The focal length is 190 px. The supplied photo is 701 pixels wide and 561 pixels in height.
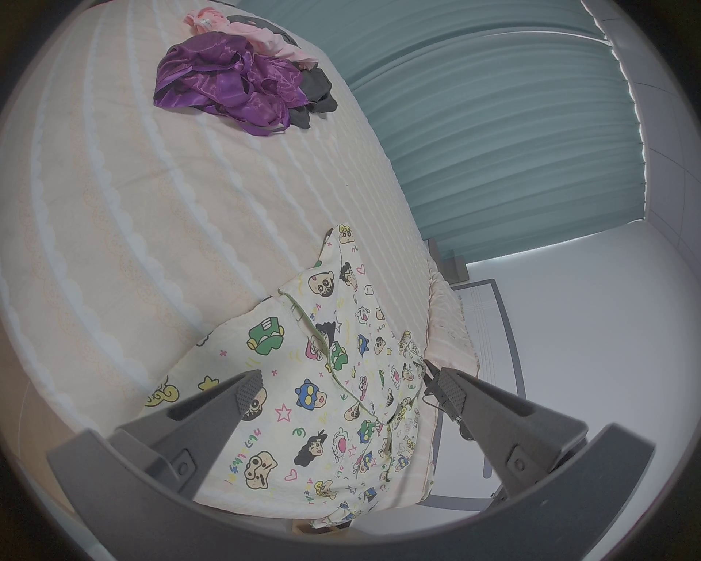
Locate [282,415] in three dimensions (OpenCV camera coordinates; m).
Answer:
(-0.084, 0.169, 0.198)

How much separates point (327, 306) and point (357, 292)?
117mm

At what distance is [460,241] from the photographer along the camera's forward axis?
1.558 metres

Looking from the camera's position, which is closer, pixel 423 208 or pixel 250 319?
pixel 250 319

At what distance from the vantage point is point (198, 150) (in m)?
0.170

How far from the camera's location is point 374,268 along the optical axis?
503 mm

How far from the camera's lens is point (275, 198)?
10.62 inches

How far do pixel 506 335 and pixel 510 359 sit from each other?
173 mm

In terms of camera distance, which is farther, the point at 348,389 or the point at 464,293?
the point at 464,293

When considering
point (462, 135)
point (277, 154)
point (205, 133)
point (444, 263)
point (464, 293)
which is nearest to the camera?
point (205, 133)

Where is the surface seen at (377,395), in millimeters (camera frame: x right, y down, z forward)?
(61, 250, 369)

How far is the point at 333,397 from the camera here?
0.273 metres

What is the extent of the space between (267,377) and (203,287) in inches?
4.91

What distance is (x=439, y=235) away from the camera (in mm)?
1596

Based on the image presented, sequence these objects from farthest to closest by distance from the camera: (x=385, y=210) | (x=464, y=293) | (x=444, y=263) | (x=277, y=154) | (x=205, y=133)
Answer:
1. (x=444, y=263)
2. (x=464, y=293)
3. (x=385, y=210)
4. (x=277, y=154)
5. (x=205, y=133)

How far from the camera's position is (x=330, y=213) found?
38.5 centimetres

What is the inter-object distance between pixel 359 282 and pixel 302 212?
0.184 meters

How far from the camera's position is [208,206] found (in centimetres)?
18.1

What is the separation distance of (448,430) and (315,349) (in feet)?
3.053

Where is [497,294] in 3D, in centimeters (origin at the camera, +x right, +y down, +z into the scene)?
(108.4, 10.0, 116.5)

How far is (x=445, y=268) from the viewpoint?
165.4 centimetres

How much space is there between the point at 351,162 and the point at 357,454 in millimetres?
756

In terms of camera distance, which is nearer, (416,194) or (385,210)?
(385,210)
